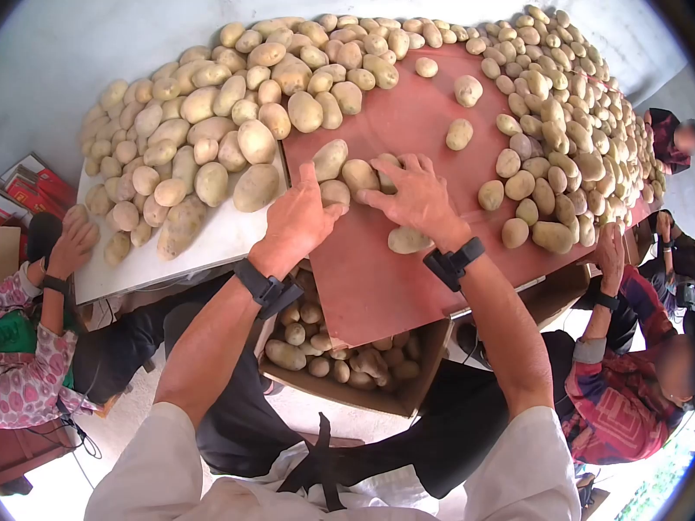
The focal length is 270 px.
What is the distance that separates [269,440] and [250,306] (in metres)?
0.243

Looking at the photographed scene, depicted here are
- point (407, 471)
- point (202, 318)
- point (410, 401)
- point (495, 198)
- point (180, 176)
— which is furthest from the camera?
point (410, 401)

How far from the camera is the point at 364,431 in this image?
2.503ft

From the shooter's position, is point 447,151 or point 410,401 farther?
point 410,401

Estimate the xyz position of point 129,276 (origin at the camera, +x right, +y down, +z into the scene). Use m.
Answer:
(-0.427, 0.031, 0.394)

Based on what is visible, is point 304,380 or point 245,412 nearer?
point 245,412

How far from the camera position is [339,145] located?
39.0 cm

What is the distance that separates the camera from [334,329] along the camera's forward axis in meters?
0.403

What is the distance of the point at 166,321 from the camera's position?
0.330 m

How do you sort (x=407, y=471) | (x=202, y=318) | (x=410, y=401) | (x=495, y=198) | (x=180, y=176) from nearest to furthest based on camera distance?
(x=202, y=318)
(x=407, y=471)
(x=180, y=176)
(x=495, y=198)
(x=410, y=401)

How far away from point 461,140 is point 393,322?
0.361 metres

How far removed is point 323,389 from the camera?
0.577 metres

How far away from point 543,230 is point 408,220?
32.3 centimetres

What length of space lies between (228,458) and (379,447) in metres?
0.273

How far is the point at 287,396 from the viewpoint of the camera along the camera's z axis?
0.766 m

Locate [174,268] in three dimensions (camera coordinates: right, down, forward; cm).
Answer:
(-31.3, 1.3, 41.2)

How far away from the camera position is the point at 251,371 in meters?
0.413

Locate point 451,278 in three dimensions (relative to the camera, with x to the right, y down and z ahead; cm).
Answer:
(14.6, 2.6, 35.6)

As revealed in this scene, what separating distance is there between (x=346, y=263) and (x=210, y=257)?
0.776ft

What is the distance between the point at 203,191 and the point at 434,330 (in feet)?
1.935

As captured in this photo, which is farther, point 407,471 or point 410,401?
point 410,401

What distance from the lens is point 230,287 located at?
0.931 ft

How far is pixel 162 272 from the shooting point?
409mm
